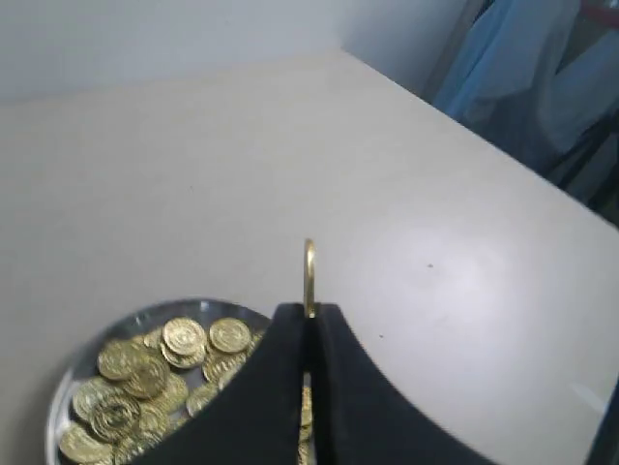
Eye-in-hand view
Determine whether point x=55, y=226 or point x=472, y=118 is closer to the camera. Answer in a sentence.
Between point x=55, y=226 and point x=472, y=118, the one closer to the camera is point x=55, y=226.
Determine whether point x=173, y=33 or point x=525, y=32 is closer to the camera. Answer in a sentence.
Between point x=173, y=33 and point x=525, y=32, the one closer to the camera is point x=173, y=33.
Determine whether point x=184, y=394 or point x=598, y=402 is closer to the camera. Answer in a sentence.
Between point x=184, y=394 and point x=598, y=402, the one closer to the camera is point x=184, y=394.
